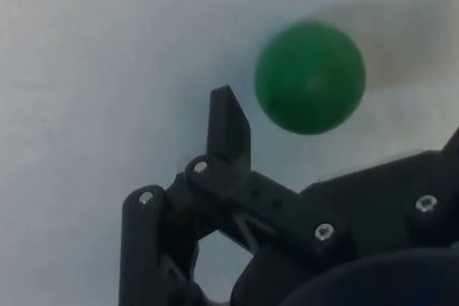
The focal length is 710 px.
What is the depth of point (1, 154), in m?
0.345
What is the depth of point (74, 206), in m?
0.365
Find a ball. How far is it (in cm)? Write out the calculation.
Position in the image: (311, 77)
Edge pixels: (310, 21), (310, 134)
Span in the image = 134 - 21 = 113 px
Actual span ≈ 4.4 cm
Depth = focal length · actual span / span in the image = 710 · 4.4 / 113 = 27.6 cm
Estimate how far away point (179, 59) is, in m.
0.305
